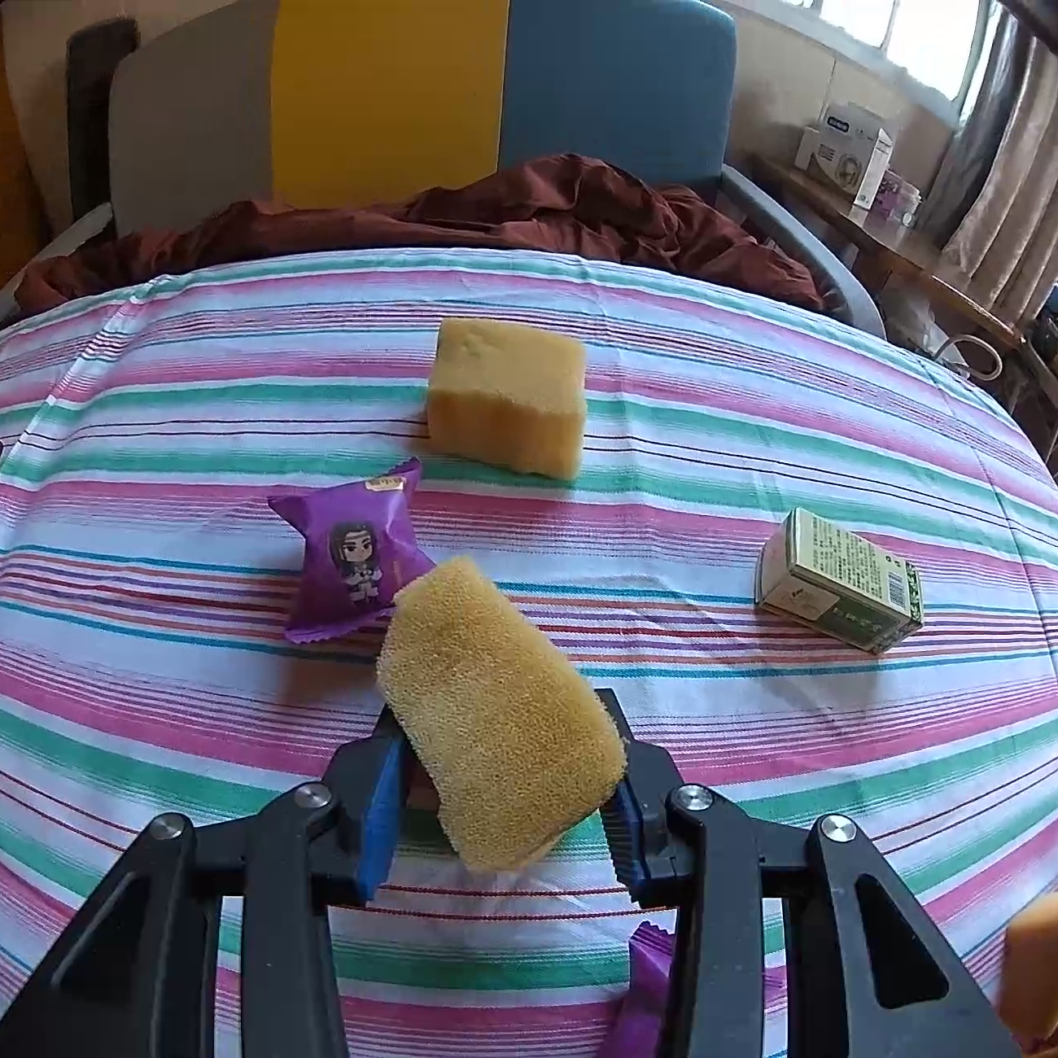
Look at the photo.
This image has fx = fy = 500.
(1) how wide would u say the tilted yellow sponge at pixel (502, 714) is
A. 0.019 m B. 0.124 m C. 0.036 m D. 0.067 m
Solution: C.
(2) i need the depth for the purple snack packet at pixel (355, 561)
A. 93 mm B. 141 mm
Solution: B.
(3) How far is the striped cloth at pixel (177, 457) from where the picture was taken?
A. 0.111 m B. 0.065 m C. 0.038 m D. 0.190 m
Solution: D.
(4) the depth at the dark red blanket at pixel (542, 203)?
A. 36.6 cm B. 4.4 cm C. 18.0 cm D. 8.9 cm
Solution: A.
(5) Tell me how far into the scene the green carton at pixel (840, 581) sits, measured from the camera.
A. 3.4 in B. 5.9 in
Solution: B.
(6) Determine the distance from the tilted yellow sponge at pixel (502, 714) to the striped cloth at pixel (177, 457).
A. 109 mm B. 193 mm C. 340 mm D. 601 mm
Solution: B.
